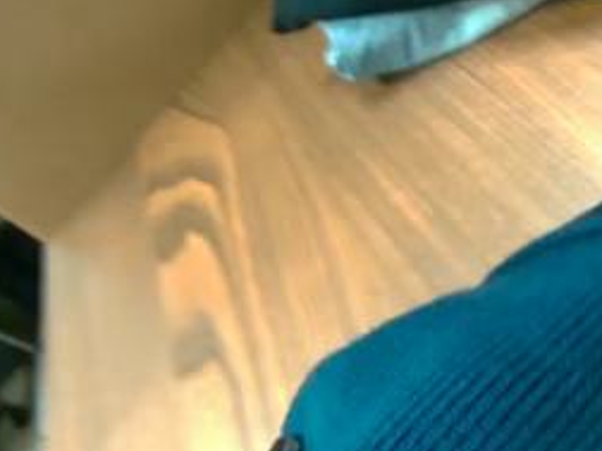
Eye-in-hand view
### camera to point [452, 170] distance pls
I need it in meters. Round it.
~0.41 m

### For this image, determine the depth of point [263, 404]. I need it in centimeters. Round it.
~43 cm

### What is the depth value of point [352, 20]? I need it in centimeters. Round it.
~47 cm

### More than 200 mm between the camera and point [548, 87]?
Yes

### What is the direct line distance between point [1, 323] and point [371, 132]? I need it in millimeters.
~2619 mm

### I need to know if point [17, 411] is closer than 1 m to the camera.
No

